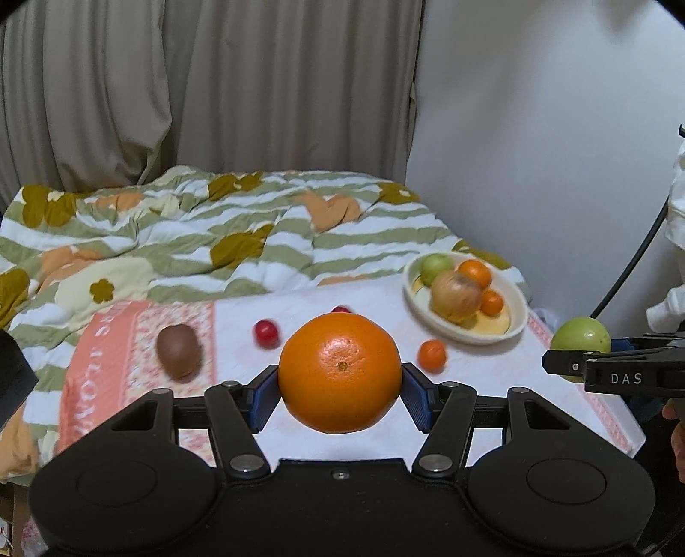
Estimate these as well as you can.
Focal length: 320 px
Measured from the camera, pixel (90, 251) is 69.9cm away.
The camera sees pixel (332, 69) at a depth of 115.2cm.
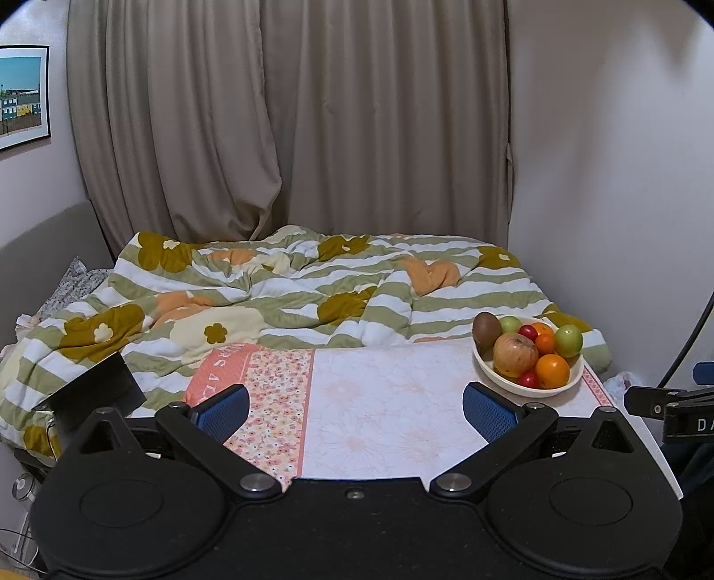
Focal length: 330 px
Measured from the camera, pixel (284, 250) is 134.3cm away.
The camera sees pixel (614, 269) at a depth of 81.6cm.
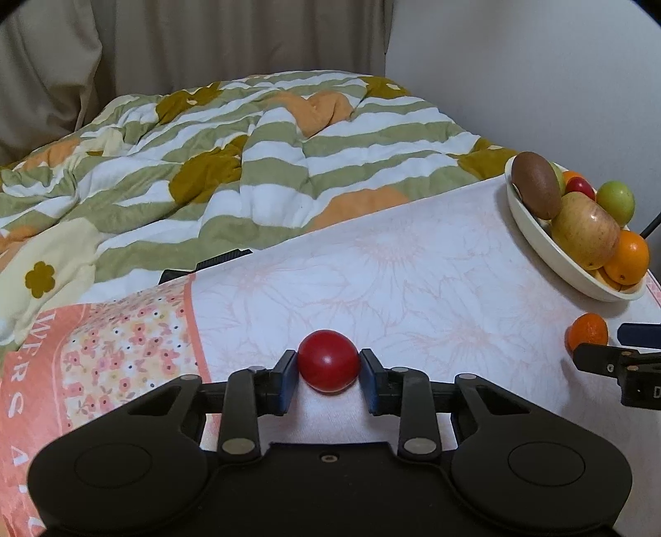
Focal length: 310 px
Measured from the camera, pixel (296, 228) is 47.6cm away.
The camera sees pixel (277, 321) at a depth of 18.2cm.
